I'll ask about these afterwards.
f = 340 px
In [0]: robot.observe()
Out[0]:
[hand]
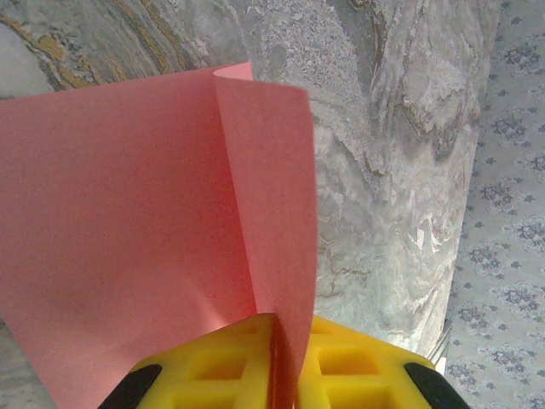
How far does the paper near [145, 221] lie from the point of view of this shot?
About 10.0 cm from the camera.
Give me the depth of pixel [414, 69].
About 26.3 cm from the camera.
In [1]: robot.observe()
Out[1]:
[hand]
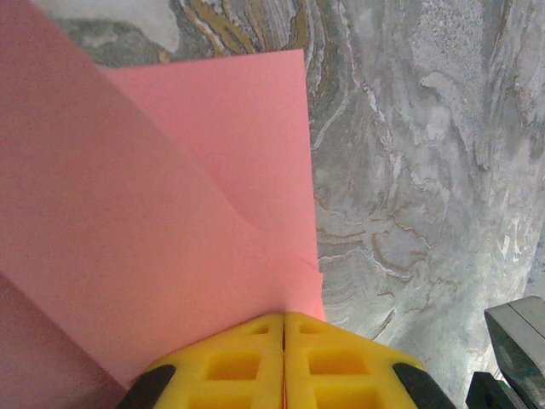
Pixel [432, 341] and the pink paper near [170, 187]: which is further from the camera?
That would be pixel [432, 341].
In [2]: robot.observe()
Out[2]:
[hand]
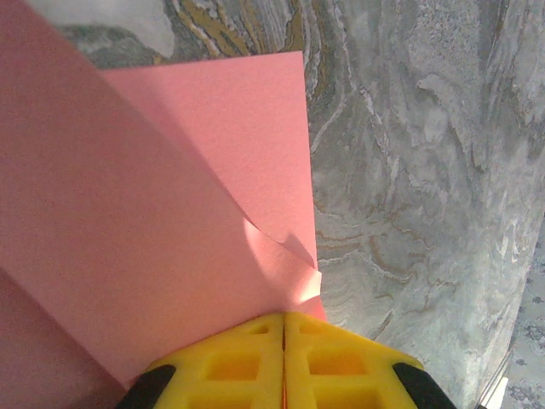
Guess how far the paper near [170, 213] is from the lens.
Around 6.3 cm.
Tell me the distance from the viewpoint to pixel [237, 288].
Its depth is about 7.8 cm.
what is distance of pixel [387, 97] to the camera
Pixel [387, 97] sits about 11.1 cm away.
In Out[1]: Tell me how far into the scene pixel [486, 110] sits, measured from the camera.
Close to 18.6 cm.
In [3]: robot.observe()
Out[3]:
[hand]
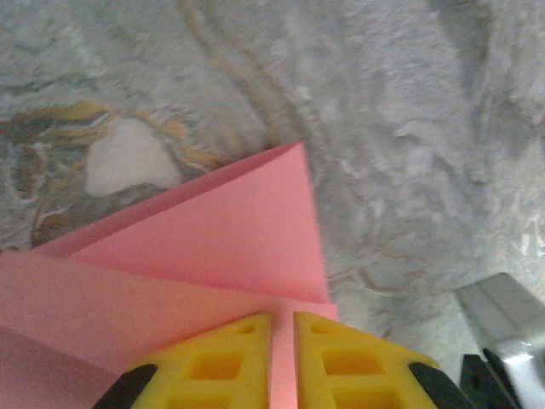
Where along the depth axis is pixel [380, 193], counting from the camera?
The camera is 14.5 cm from pixel [380, 193].
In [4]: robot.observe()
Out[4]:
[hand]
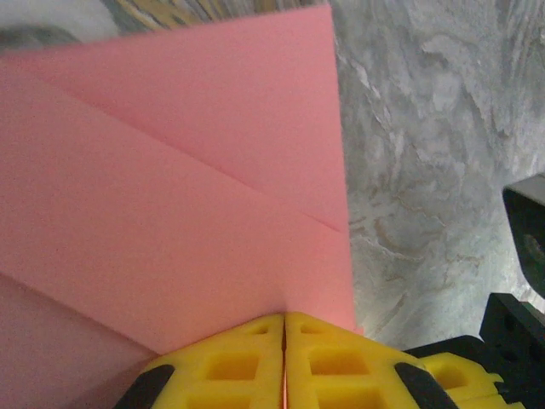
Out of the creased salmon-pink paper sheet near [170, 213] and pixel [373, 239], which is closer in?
It's the creased salmon-pink paper sheet near [170, 213].
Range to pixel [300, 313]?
Depth: 8.7 cm.
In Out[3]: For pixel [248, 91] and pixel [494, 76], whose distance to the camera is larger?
Pixel [494, 76], by depth.
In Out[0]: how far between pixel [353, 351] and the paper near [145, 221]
Roughly 6.8 cm in a straight line.
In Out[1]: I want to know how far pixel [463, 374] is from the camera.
Close to 30.4 cm.
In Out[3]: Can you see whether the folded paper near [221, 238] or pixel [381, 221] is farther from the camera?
Pixel [381, 221] sits farther back.
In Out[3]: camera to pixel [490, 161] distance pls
About 22.2 cm from the camera.
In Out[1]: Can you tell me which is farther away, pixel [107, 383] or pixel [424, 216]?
I'd go with pixel [424, 216].
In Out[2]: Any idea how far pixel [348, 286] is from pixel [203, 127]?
It comes to 8.1 cm.
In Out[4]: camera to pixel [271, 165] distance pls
7.7 cm or so.
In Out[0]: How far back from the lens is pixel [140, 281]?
It's 10.3 cm away.
